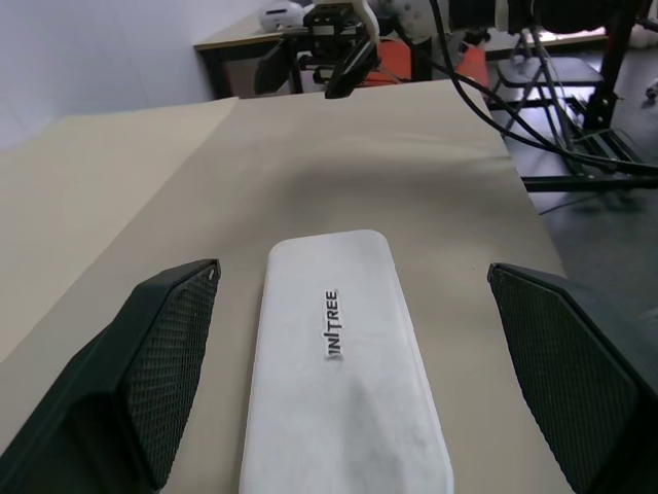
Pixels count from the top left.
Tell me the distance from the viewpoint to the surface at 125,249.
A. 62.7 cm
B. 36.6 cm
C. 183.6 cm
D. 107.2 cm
B
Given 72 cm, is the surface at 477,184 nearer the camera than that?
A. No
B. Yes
B
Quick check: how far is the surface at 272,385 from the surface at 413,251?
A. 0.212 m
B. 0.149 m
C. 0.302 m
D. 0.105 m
B
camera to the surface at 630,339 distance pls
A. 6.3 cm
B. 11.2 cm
A
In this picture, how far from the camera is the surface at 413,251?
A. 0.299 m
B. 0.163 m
A
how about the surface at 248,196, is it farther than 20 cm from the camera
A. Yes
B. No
A
